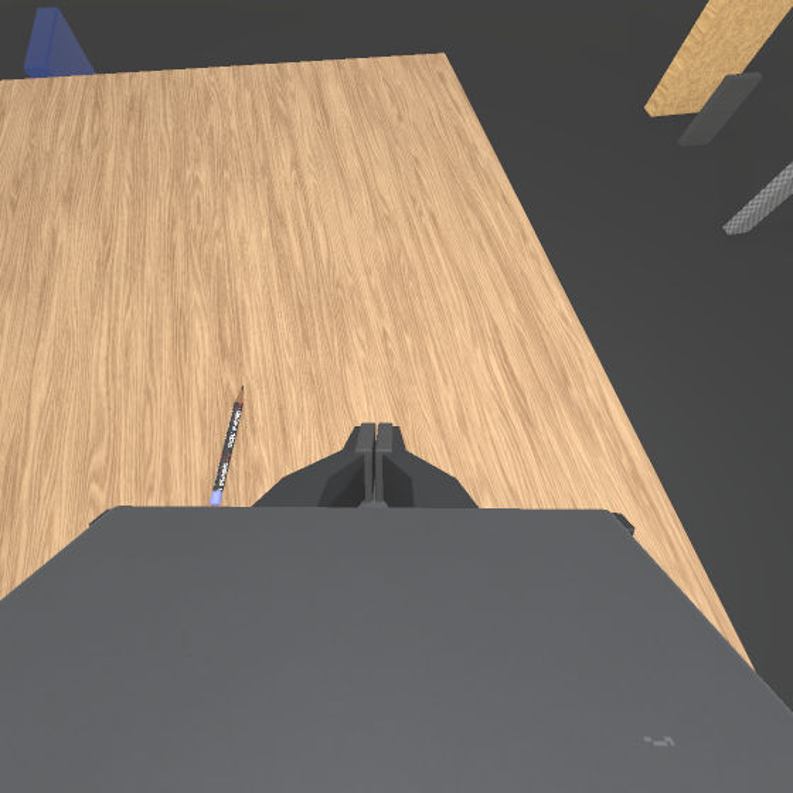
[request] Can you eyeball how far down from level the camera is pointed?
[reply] roughly 67°
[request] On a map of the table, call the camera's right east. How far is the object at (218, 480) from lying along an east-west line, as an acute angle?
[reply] roughly 87°
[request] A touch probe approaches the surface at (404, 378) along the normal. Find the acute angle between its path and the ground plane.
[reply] roughly 90°
